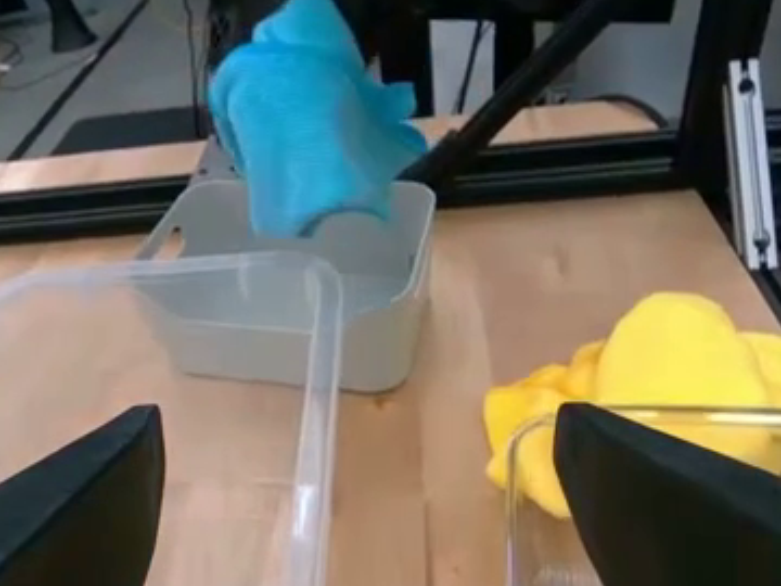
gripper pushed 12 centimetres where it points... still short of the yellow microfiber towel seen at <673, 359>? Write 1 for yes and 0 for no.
1
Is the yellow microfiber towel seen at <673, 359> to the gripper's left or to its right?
right
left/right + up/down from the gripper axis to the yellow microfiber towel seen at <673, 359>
right 19.5 centimetres; down 9.2 centimetres
